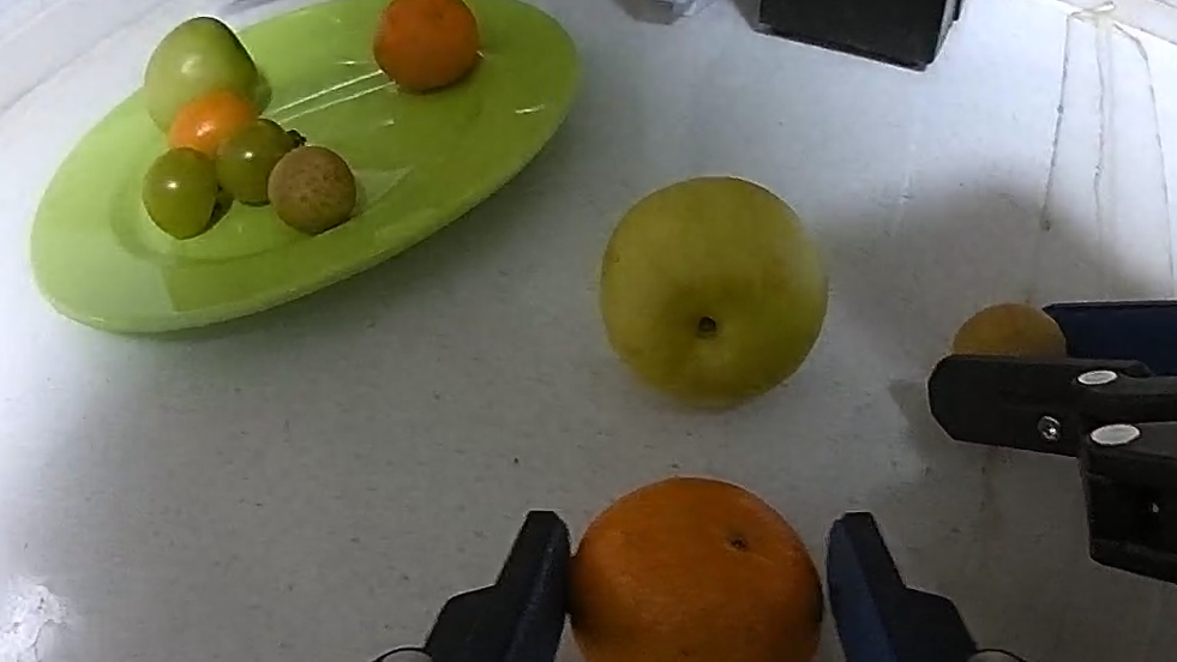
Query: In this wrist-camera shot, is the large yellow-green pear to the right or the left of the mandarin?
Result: right
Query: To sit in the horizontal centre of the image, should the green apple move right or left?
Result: right
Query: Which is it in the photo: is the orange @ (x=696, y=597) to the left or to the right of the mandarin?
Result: right
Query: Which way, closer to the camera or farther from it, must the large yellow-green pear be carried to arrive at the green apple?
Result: farther
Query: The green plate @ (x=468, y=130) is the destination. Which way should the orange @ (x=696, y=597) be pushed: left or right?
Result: left
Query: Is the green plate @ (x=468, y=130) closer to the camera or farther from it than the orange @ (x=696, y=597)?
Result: farther
